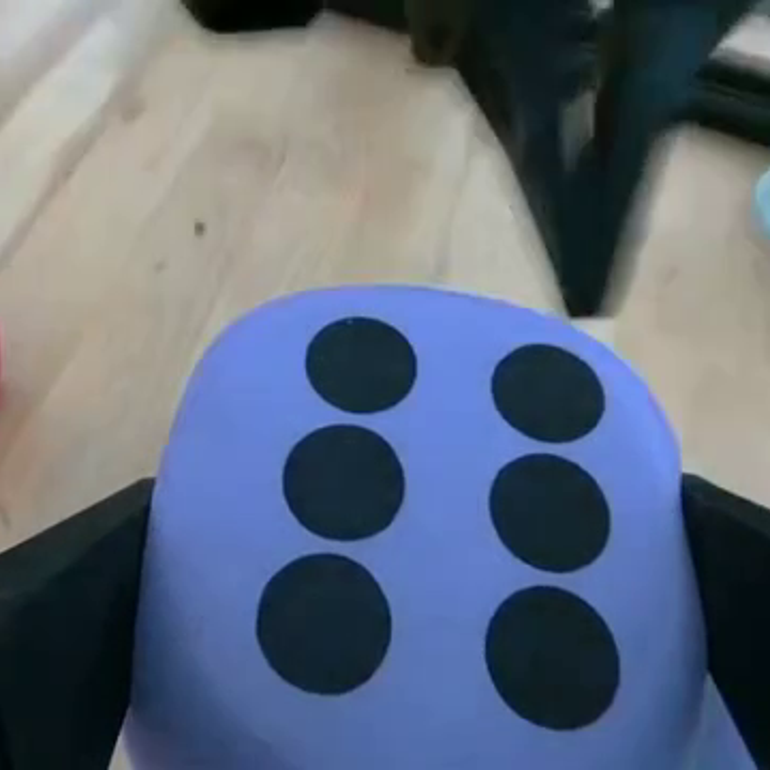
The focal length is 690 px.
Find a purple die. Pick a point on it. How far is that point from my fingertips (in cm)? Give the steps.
Where the fingertips would meet: pixel (412, 509), depth: about 10.9 cm
Purple die: pixel (422, 610), depth: about 8.2 cm
Ahead = object depth - fingertip depth = 8.2 - 10.9 = -2.7 cm
Right of the fingertips: about -0.1 cm
Down from the fingertips: about 0.8 cm
Total distance = sqrt(ahead^2 + right^2 + down^2) = sqrt((-2.7)^2 + (-0.1)^2 + 0.8^2) = 2.8 cm
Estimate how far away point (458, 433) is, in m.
0.093
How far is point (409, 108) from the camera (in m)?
0.422
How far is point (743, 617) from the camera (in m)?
0.084
